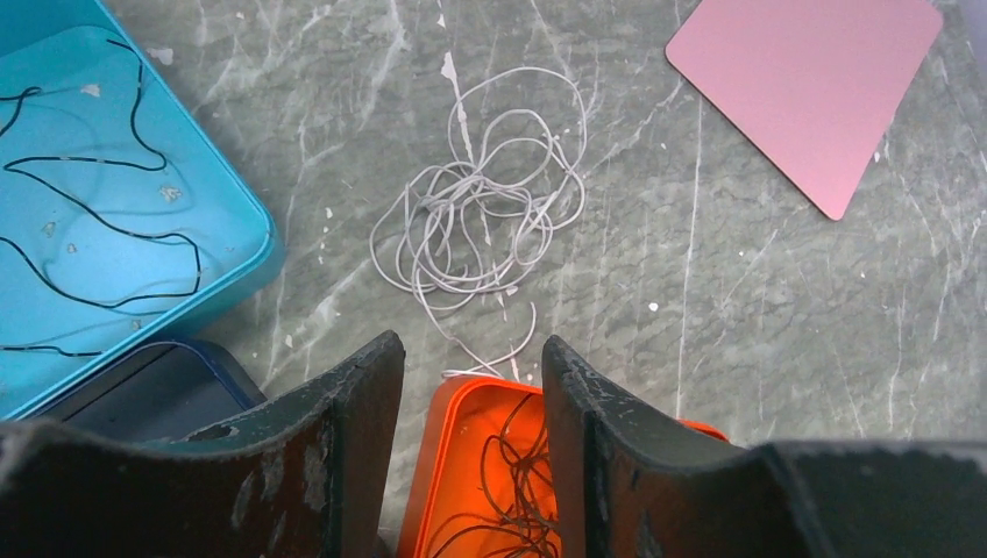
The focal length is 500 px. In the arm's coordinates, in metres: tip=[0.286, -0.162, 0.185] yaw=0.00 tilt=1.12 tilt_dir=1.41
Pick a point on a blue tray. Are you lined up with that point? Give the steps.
Blue tray: at (70, 55)
Going straight down, the gripper lands at: (393, 363)
Gap right in the picture ≈ -0.192 m
Gap up in the picture ≈ 0.169 m
Picture right, in the arm's axes = (cos(yaw), sin(yaw)) = (cos(0.00), sin(0.00)) = (1.000, 0.000)
Picture up, in the arm's axes = (-sin(yaw), cos(yaw)) = (0.000, 1.000)
Move = gap right * picture right + gap up * picture up = -0.192 * (1.000, 0.000) + 0.169 * (0.000, 1.000) = (-0.192, 0.169) m
Target = tip + move = (0.286, -0.162) + (-0.192, 0.169) = (0.094, 0.007) m
Length of the move = sqrt((-0.192)^2 + 0.169^2) = 0.256 m
Lined up (within 0.02 m)? 0.256 >= 0.02, so no
